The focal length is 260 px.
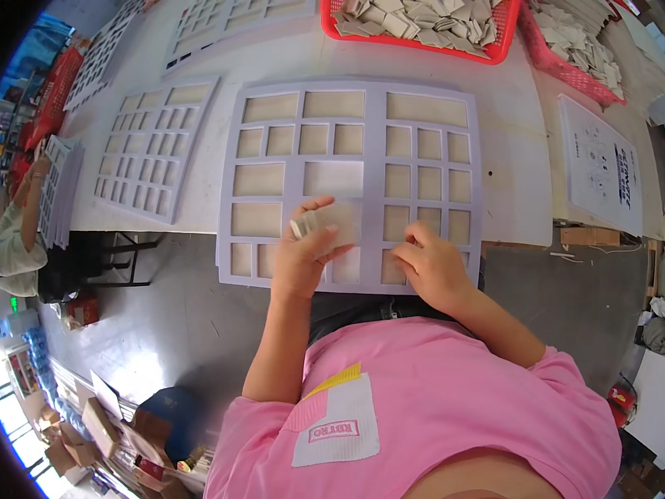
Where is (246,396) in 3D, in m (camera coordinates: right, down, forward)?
(-0.132, 0.215, 0.319)

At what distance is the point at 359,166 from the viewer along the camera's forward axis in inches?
14.61

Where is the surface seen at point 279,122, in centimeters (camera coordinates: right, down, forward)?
(-9.1, -20.8, 38.1)

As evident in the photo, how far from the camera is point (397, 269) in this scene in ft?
1.243

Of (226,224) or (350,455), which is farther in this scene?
(226,224)

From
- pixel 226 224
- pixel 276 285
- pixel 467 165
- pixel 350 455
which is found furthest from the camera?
pixel 226 224

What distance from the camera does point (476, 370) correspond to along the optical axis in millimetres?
213

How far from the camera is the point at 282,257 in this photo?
31.2 cm

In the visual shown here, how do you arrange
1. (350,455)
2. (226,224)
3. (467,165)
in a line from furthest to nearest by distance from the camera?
(226,224)
(467,165)
(350,455)

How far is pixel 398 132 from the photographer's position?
363 mm

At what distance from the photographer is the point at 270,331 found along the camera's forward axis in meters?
0.315

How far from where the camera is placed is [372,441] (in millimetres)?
162

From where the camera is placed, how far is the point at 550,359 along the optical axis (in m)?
0.234

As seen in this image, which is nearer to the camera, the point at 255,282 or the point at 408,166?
the point at 408,166

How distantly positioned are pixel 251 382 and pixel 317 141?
37.3cm

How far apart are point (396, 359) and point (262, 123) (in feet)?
1.314

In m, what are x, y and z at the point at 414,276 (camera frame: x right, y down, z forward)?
(0.106, 0.035, 0.319)

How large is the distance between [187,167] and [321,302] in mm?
395

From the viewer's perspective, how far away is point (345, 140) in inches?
14.96

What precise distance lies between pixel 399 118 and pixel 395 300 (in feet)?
0.972

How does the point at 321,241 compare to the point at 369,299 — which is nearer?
the point at 321,241

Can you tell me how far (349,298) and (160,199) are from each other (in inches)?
18.19

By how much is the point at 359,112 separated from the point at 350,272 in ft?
0.839
